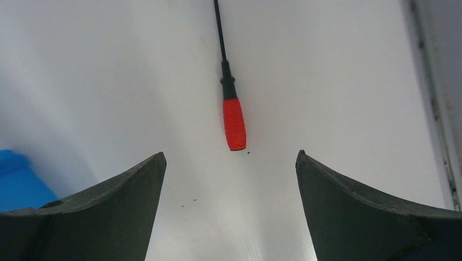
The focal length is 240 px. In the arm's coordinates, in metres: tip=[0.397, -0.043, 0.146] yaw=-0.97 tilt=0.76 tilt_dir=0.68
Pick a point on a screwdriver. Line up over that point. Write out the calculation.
Screwdriver: pixel (233, 117)
Going straight down, the gripper lands at: (238, 132)
Gap right in the image ≈ -0.006 m
Gap up in the image ≈ 0.016 m
Image right, in the arm's axes = (cos(yaw), sin(yaw)) = (cos(-0.97), sin(-0.97)) = (0.565, -0.825)
Image up, in the arm's axes = (-sin(yaw), cos(yaw)) = (0.825, 0.565)
Move = gap right · image right + gap up · image up = -0.006 · (0.565, -0.825) + 0.016 · (0.825, 0.565) = (0.010, 0.014) m
Goal = tip + move = (0.397, -0.043) + (0.010, 0.014) = (0.407, -0.029) m
Distance to move = √(0.010² + 0.014²) = 0.017 m
Lined up to begin with (within 0.02 m)? 0.017 < 0.02, so yes
